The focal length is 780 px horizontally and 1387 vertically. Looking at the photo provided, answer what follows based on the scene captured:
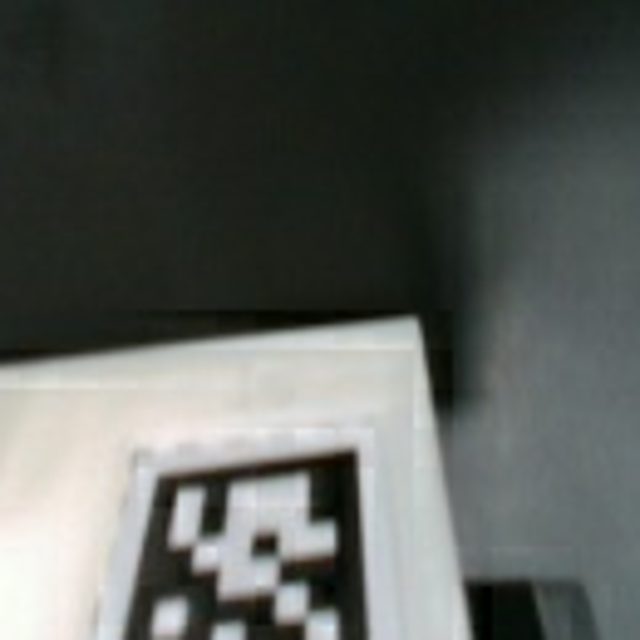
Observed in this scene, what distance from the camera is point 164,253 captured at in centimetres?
9.0

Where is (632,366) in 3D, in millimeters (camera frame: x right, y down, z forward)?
(39, 3, 96)

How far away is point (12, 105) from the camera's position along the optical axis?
85 millimetres

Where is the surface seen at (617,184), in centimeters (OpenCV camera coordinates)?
(3.5, -0.9, 9.0)

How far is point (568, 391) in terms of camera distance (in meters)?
0.096

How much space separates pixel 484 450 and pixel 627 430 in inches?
0.71

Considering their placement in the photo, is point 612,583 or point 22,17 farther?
point 612,583

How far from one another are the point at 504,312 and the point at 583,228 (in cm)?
1.1

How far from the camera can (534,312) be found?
9.4cm

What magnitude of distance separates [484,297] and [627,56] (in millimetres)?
22

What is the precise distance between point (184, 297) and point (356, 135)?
0.075ft

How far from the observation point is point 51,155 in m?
0.087

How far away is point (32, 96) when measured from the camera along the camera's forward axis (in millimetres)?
85

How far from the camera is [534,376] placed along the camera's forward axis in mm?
96

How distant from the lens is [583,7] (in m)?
0.084

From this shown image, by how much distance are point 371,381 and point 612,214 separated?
0.031 m

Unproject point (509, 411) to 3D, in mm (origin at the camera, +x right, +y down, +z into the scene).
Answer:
(24, 6, 97)

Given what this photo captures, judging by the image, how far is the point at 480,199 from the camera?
9.0cm
